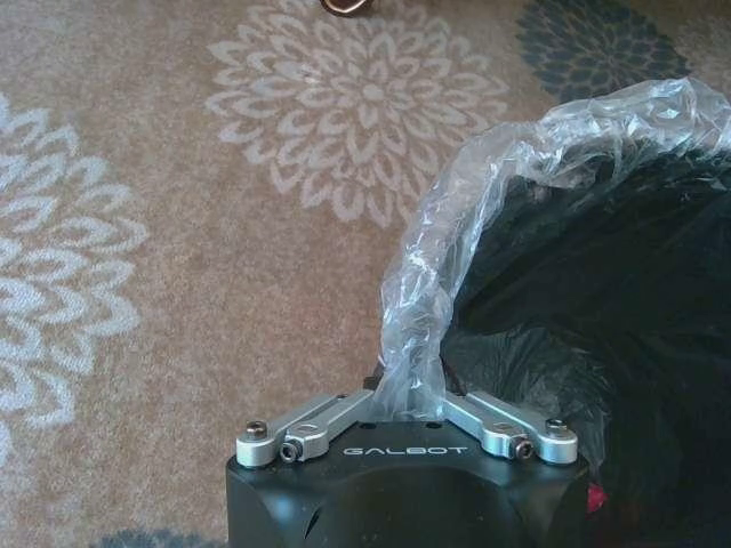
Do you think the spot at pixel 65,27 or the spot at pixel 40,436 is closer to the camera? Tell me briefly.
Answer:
the spot at pixel 40,436
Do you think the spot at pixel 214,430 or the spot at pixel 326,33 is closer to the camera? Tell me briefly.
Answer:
the spot at pixel 214,430
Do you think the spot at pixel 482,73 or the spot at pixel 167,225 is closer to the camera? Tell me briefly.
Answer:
the spot at pixel 167,225
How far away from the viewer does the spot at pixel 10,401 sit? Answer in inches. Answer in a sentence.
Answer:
Its depth is about 16.1 in.
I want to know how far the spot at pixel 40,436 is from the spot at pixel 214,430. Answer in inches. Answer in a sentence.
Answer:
My estimate is 5.9 in.
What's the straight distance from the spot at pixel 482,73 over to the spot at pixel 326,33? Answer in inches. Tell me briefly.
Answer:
approx 10.1 in
